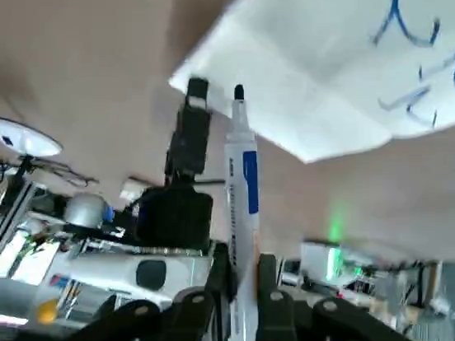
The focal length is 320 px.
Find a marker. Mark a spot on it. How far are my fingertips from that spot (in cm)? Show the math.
Where the fingertips would meet: at (247, 267), depth ≈ 15.6 cm
Marker: at (241, 142), depth ≈ 13.0 cm
Ahead = object depth − fingertip depth = 13.0 − 15.6 = -2.6 cm
Right of the fingertips ≈ -0.1 cm
Down from the fingertips ≈ -6.0 cm
Distance = √(ahead² + right² + down²) = √((-2.6)² + (-0.1)² + (-6.0)²) = 6.5 cm
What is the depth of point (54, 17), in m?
0.313
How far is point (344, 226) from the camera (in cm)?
75.3
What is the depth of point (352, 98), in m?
0.297
